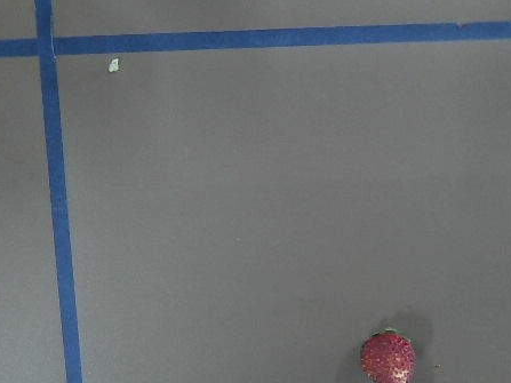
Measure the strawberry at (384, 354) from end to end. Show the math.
True size ≈ 3.1 cm
Edges: (366, 340), (410, 375)
Size in pixels = √((410 − 366)² + (375 − 340)²) = 56 px
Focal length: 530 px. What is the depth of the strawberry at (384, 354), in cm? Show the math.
Distance from the camera = focal length × true size / size in pixels = 530 × 3.1 / 56 = 29.3 cm
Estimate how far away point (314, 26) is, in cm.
29.8
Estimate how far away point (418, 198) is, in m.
0.31
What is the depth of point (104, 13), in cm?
29.9
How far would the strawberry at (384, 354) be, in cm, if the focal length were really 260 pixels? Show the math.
Distance from the camera = focal length × true size / size in pixels = 260 × 3.1 / 56 = 14.4 cm
